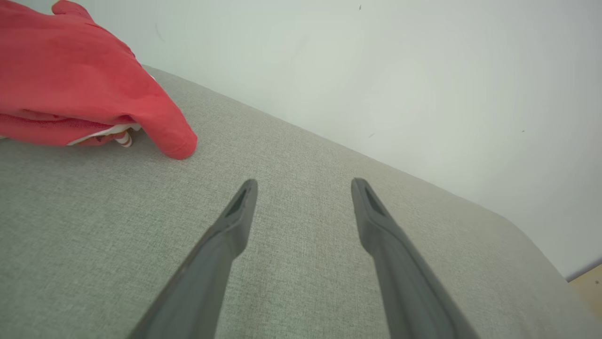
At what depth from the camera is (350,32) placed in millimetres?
523

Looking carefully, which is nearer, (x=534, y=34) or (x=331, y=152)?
(x=331, y=152)

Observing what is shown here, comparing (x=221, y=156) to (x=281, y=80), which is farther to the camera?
(x=281, y=80)

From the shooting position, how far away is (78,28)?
181 mm

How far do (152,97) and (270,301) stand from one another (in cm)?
21.9

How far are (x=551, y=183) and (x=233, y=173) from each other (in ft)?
3.391

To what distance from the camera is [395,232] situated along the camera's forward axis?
0.078 m

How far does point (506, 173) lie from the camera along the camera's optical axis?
28.22 inches

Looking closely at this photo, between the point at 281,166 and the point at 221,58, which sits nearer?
the point at 281,166

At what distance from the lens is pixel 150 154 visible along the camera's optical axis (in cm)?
24.1

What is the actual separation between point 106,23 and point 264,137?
53.5 cm

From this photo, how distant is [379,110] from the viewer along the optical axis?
2.040 feet

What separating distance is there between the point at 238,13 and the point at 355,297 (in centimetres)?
60.3

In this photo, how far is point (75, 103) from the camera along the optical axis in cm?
16.1

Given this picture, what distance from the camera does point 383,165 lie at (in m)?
0.491

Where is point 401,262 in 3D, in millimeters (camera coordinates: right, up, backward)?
(30, -25, -69)

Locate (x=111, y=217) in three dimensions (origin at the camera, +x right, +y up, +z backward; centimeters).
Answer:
(-15.5, -3.0, -18.0)
